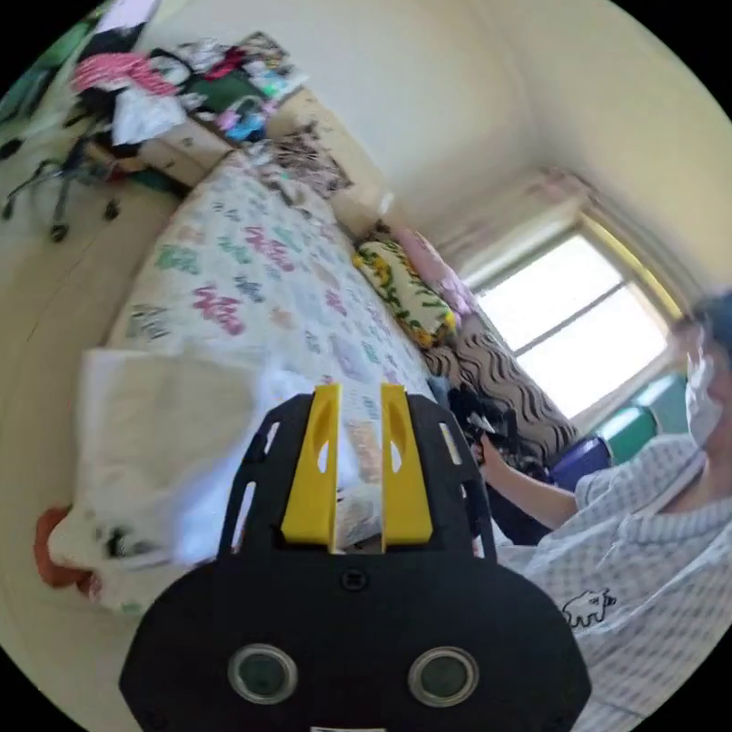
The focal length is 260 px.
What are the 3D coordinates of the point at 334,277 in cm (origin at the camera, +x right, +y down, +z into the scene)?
(-16.6, -47.4, 132.2)

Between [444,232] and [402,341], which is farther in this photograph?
[444,232]

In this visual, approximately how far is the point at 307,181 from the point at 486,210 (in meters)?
1.760

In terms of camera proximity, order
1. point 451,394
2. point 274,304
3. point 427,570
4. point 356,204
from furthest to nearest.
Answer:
point 356,204 → point 451,394 → point 274,304 → point 427,570

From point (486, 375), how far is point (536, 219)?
1.748m

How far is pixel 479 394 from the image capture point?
5.503 ft

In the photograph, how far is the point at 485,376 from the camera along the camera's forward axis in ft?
5.557

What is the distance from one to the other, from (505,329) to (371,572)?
2.528 m

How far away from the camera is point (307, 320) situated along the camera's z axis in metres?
0.866

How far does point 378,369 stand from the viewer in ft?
3.639

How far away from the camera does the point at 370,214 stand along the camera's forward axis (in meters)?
2.043

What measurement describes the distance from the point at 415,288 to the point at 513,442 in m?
1.255

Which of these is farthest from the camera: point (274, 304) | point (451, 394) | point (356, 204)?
point (356, 204)

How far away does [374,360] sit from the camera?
44.51 inches

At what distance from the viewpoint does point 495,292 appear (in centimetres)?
233.9

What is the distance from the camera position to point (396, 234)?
200.7 cm

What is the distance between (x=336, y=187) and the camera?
5.770 feet

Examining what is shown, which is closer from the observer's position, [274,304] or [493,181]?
[274,304]

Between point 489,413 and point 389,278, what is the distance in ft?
3.859

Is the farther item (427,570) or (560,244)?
(560,244)

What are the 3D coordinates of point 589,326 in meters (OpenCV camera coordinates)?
(1.963, -0.375, 1.730)

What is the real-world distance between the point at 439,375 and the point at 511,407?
1.834 feet

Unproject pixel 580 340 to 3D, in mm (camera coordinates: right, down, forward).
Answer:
(1854, -250, 1753)
